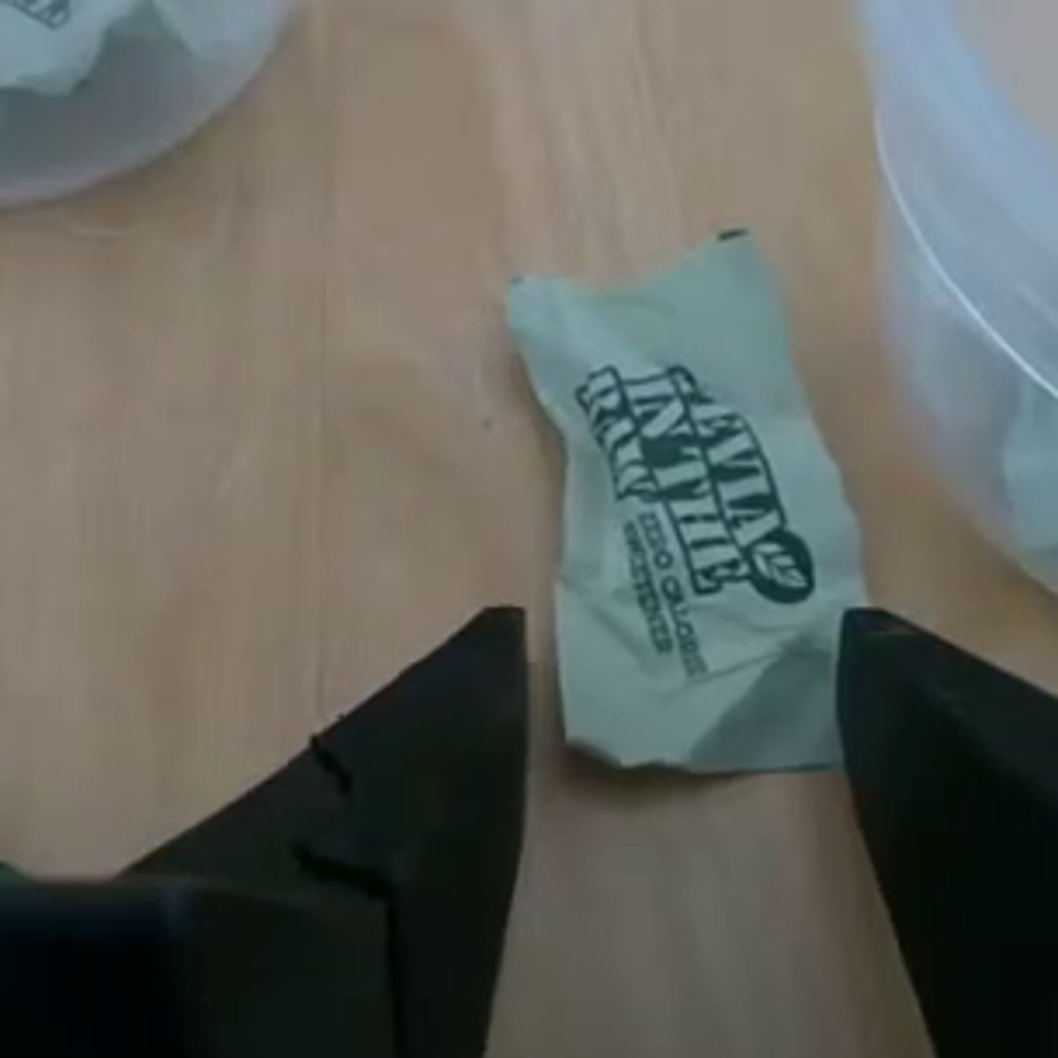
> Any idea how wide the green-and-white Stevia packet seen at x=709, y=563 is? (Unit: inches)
1.2
